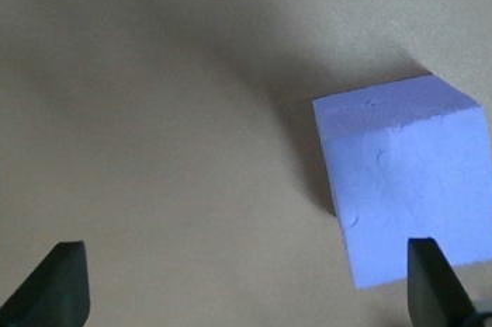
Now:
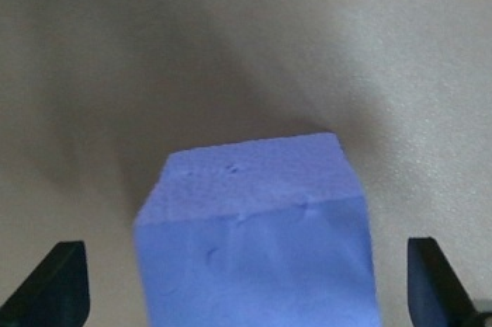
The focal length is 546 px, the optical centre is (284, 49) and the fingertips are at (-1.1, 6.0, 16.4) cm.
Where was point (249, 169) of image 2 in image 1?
[384, 102]
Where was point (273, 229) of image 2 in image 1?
[422, 133]
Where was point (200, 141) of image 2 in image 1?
[333, 87]
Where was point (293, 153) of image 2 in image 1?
[412, 89]
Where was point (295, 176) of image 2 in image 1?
[424, 101]
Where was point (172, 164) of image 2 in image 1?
[321, 106]
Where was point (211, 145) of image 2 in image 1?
[342, 91]
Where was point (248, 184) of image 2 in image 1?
[390, 110]
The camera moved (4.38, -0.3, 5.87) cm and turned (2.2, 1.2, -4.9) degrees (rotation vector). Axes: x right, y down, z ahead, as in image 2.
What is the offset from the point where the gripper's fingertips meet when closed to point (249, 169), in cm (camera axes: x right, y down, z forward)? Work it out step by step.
In image 1: (384, 102)
Lens distortion: small
With the camera's turn undone = (384, 102) rotated by (-2.2, -1.2, 4.9) degrees = (367, 131)
Parallax in x = 367 - 249 = 118 px
Pixels from centre = 367 - 284 = 83 px
Depth = (focal length * move right - pixels from centre * move ahead) / parallax = (546 * 4.38 - 83 * 5.87) / 118 = (2391.48 - 487.21) / 118 = 1904.27 / 118 = 16.1 cm
Right of the camera = (x - centre x) * depth / focal length = (249 - 284) * 16.1 / 546 = -1.0 cm
Down from the camera = (y - centre y) * depth / focal length = (169 - 49) * 16.1 / 546 = 3.5 cm
From the fingertips = (right, down, depth) - fingertips = (-1.0, 3.5, 16.1) - (-1.1, 6.0, 16.4) = (0.1, -2.5, -0.3) cm
Would closing now pinch that exact spot? no
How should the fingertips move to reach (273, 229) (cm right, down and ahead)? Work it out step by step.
In image 1: (422, 133)
Lens distortion: small
With the camera's turn undone = (422, 133) rotated by (-2.2, -1.2, 4.9) degrees = (402, 165)
Parallax in x = 402 - 273 = 129 px
Pixels from centre = 402 - 284 = 118 px
Depth = (focal length * move right - pixels from centre * move ahead) / parallax = (546 * 4.38 - 118 * 5.87) / 129 = (2391.48 - 692.66) / 129 = 1698.82 / 129 = 13.2 cm
Right of the camera = (x - centre x) * depth / focal length = (273 - 284) * 13.2 / 546 = -0.3 cm
Down from the camera = (y - centre y) * depth / focal length = (229 - 49) * 13.2 / 546 = 4.4 cm
From the fingertips = (right, down, depth) - fingertips = (-0.3, 4.4, 13.2) - (-1.1, 6.0, 16.4) = (0.8, -1.6, -3.2) cm
Would closing now pinch that exact spot? no
